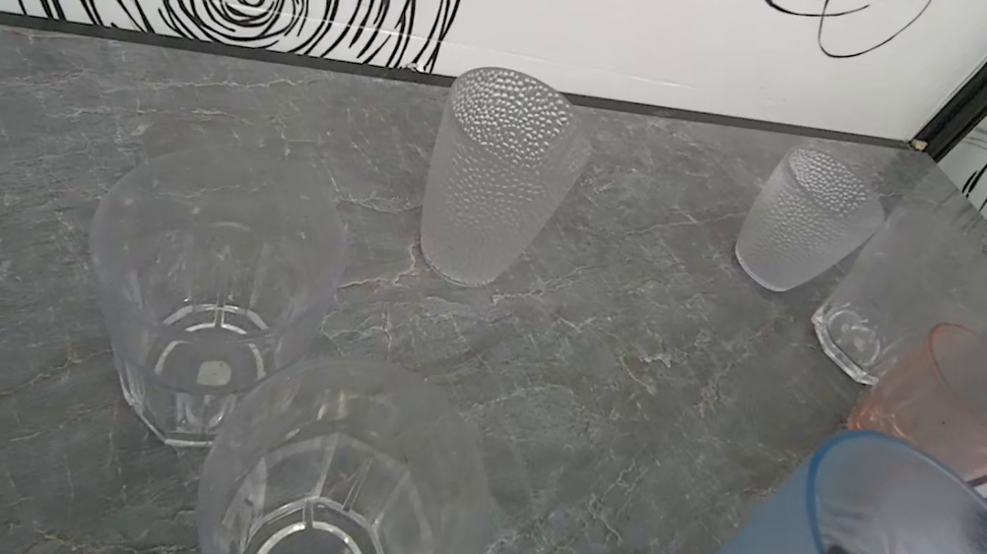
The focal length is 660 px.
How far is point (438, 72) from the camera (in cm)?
54.8
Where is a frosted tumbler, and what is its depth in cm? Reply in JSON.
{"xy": [494, 98], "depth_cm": 35.1}
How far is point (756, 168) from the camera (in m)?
0.584
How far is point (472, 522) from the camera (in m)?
0.290
